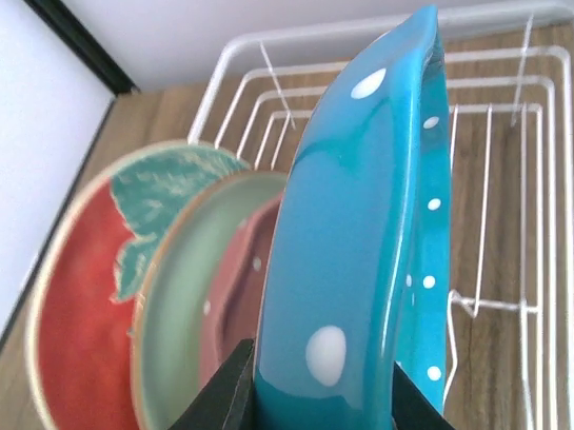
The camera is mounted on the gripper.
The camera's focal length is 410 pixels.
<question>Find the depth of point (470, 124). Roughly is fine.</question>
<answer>16 inches</answer>
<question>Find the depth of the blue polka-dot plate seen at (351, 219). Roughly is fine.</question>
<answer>3 inches</answer>
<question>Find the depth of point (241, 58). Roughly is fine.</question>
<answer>25 inches</answer>
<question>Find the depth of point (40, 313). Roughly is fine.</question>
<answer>8 inches</answer>
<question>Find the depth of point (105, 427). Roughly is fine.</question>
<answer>8 inches</answer>
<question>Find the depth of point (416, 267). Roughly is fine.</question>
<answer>8 inches</answer>
